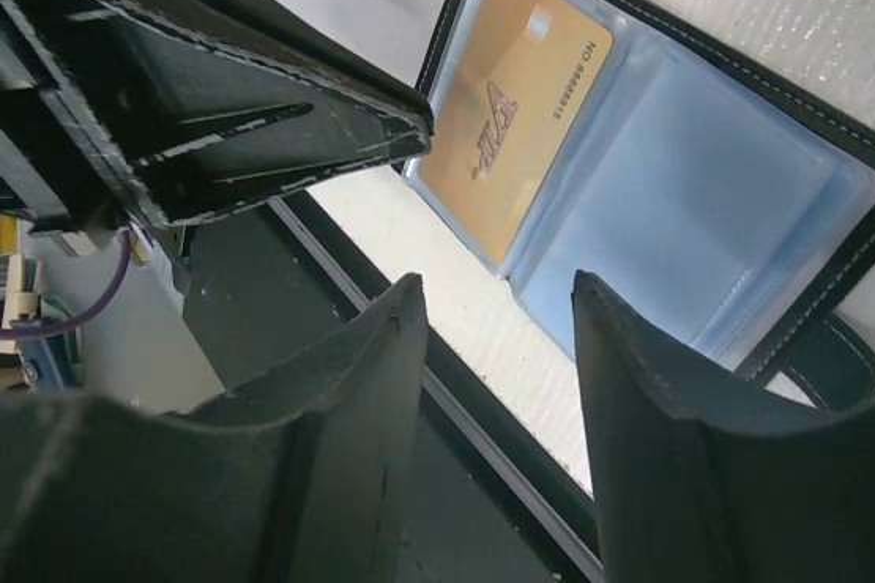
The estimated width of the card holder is 9.9 centimeters.
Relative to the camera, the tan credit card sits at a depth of 18.8 centimeters.
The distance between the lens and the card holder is 17.4 centimeters.
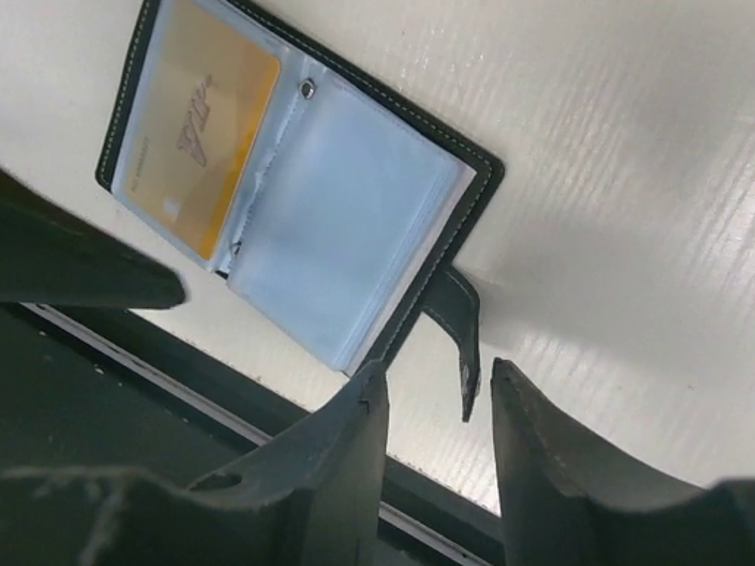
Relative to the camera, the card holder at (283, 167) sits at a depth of 20.7 centimeters.
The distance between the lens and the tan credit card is 20.8 centimeters.
